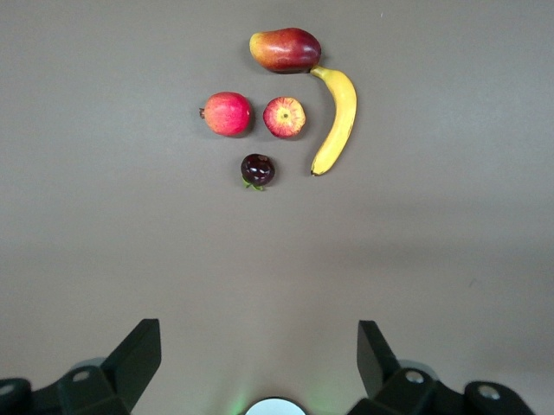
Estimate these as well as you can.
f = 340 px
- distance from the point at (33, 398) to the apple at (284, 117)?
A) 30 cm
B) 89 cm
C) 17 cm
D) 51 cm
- D
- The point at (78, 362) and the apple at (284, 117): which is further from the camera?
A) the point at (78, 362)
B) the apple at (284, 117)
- A
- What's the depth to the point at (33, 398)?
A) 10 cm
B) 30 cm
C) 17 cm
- A
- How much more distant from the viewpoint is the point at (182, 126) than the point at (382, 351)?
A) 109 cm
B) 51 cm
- B
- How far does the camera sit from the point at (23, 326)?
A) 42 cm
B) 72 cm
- B
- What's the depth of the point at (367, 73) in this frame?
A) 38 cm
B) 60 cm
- B
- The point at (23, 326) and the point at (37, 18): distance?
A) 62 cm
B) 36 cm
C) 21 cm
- A
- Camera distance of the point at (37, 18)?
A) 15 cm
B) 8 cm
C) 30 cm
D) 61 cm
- D
